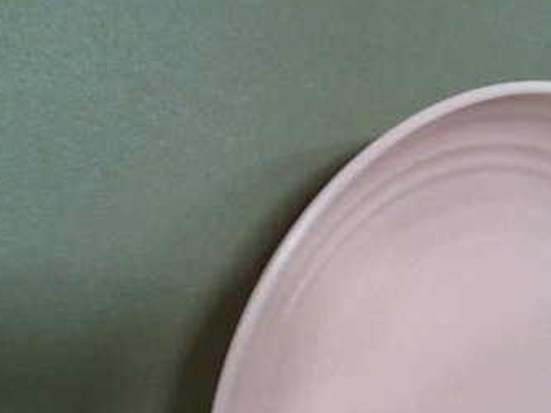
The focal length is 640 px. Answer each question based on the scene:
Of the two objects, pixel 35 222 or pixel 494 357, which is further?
pixel 494 357

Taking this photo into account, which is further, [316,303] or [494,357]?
[494,357]

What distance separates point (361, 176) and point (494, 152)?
5.3 centimetres

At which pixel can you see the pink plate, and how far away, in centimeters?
(502, 371), 18.4 centimeters

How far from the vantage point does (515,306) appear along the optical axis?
0.614 feet

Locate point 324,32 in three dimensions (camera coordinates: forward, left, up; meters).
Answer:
(0.169, -0.013, 0.044)

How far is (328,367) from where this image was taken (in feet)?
0.518

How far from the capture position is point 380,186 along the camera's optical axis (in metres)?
0.163

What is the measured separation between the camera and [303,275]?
15.2cm

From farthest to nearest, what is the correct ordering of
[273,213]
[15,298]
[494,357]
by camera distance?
[494,357]
[273,213]
[15,298]

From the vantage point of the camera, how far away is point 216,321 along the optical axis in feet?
0.504

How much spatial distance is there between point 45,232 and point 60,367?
1.17 inches

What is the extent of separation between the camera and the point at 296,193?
0.164 metres

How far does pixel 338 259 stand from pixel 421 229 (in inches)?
1.15

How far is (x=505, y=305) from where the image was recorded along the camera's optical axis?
18.6cm

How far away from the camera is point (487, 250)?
0.603ft

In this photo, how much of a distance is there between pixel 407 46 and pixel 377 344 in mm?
82

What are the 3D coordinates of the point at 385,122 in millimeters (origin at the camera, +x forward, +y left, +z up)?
(175, -30, 22)
